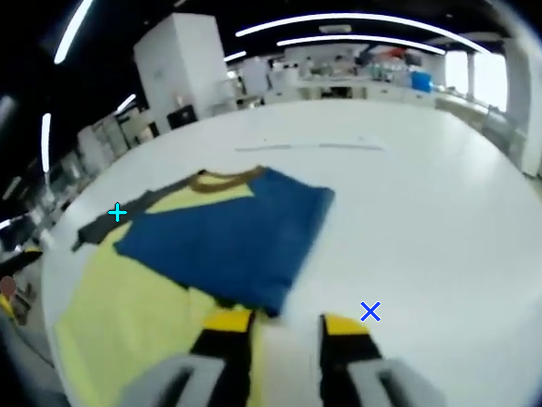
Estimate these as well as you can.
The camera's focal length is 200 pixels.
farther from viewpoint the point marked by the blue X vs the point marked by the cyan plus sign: the point marked by the cyan plus sign
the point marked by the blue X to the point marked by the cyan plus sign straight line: 48.9 centimeters
